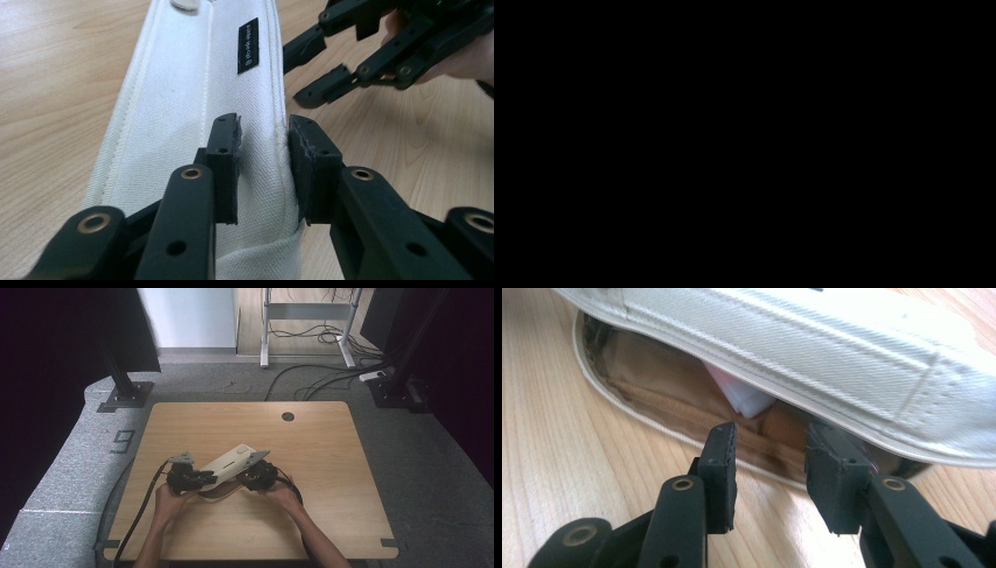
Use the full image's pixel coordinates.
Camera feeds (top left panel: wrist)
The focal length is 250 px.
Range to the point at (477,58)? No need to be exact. 17 centimetres.
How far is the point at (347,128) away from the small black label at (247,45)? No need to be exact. 12 centimetres.
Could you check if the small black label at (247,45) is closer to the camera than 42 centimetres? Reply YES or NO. YES.
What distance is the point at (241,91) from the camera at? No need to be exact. 15 centimetres.
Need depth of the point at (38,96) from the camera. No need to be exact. 16 centimetres.
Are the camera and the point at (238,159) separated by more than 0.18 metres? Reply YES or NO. NO.
